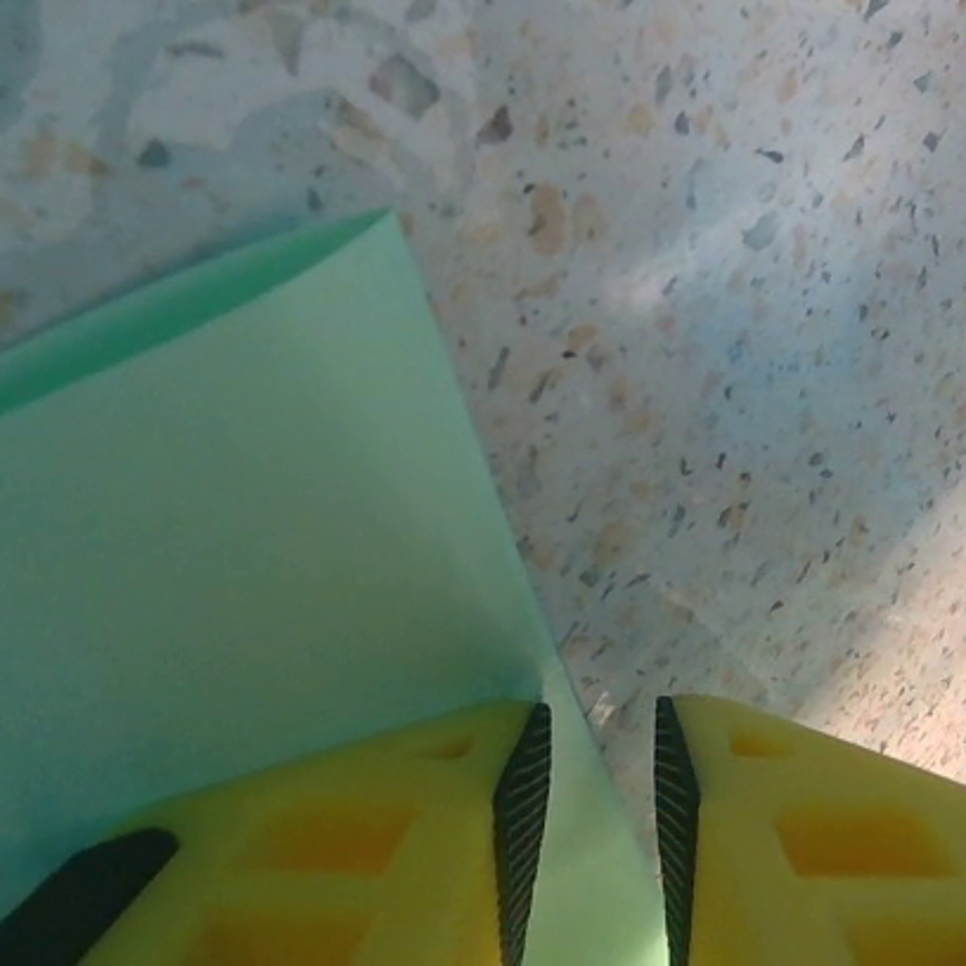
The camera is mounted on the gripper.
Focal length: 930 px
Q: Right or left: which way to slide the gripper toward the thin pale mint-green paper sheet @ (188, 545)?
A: Left
